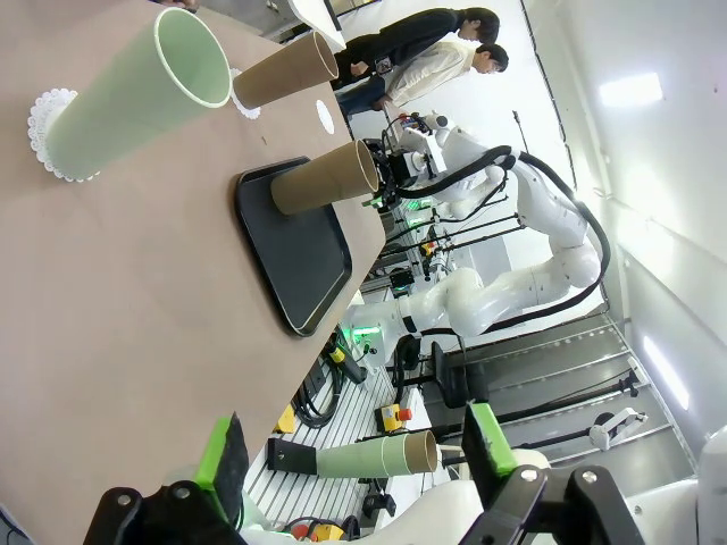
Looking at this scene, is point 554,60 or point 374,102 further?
point 554,60

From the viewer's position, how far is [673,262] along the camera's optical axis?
2.551 meters

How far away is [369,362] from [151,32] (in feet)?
3.333

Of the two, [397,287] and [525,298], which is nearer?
[525,298]

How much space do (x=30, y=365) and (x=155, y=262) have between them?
0.175 meters

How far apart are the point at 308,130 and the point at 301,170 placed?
31.3 centimetres

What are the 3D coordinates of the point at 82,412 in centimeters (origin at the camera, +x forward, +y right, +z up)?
(25.5, -21.7, -10.3)

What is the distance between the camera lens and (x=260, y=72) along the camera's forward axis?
574mm

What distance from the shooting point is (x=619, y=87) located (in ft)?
8.271

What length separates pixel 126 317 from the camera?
0.326 m

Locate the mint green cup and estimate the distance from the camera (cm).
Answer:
(138, 95), 22.9 cm

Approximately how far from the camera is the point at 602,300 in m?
3.869

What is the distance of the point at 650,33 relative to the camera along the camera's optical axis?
188.6 cm

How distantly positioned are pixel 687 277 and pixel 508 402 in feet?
6.190

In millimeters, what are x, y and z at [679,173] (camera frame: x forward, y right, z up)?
(2173, 2160, 724)

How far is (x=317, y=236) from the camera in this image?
76.9 cm

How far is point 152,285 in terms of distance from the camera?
0.367m

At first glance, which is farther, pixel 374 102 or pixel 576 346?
pixel 576 346
